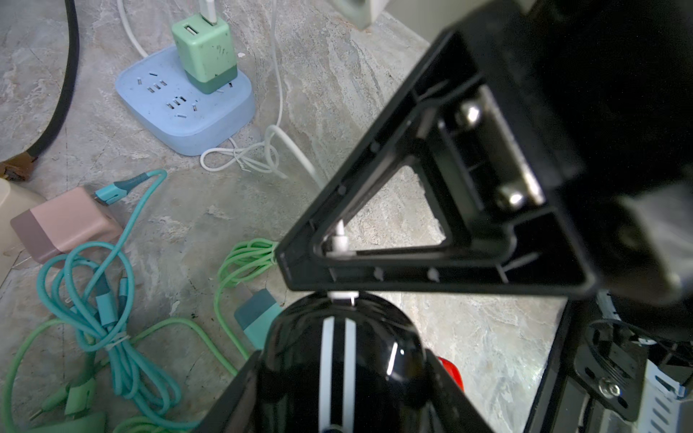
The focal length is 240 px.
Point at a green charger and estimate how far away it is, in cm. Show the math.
Position in the image: (204, 56)
Edges: (181, 62), (233, 42)
Size in the image = sqrt((233 - 181)**2 + (62 - 42)**2) = 56 px
Real size ~ 4.7 cm
Distance = focal length * real size / size in the image = 240 * 4.7 / 56 = 20.1 cm
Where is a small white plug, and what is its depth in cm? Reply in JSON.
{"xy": [340, 241], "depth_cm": 8.2}
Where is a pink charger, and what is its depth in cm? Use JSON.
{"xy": [68, 221], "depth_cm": 17.7}
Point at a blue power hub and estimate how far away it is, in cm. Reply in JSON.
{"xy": [179, 112], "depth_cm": 21.9}
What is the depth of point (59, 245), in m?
0.171
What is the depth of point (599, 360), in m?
0.225
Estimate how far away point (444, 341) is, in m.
0.220
